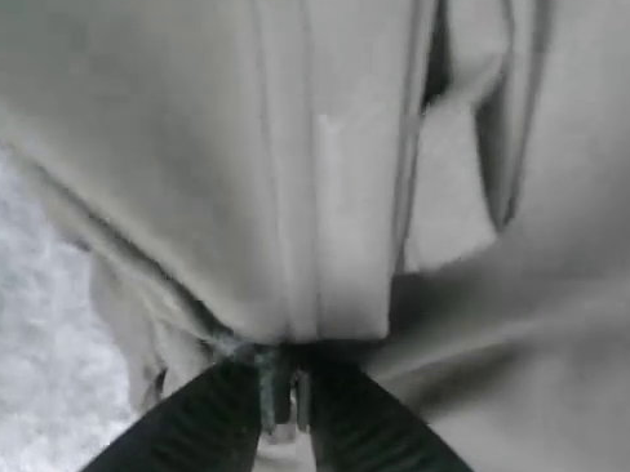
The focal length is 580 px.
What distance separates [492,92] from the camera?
8.5 cm

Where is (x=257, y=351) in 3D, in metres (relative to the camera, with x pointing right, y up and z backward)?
(-0.012, -0.024, -0.121)

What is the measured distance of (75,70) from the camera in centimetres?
8.7

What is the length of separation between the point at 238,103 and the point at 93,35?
22 mm

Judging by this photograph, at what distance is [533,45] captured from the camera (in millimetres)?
81

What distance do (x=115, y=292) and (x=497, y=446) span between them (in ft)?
0.304

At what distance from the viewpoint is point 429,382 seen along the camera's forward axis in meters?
0.126

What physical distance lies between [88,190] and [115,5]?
0.031 m

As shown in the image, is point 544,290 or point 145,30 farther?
point 544,290

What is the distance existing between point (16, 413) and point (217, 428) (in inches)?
3.76

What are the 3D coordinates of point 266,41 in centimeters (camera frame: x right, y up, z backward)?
(-0.7, 2.6, -8.0)

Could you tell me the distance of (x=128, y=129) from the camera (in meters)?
0.093

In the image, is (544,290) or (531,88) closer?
(531,88)

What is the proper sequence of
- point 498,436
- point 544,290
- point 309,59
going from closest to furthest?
point 309,59 < point 544,290 < point 498,436

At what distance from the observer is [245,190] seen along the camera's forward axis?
98mm

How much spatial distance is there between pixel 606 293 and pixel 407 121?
52 millimetres

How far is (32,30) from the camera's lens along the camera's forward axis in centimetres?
8.3

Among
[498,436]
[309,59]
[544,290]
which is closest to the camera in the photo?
[309,59]

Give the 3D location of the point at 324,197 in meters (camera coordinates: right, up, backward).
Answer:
(0.002, 0.006, -0.095)

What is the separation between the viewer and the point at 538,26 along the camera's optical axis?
0.261 feet

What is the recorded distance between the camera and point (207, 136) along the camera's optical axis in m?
0.093

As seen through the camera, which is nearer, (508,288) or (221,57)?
(221,57)
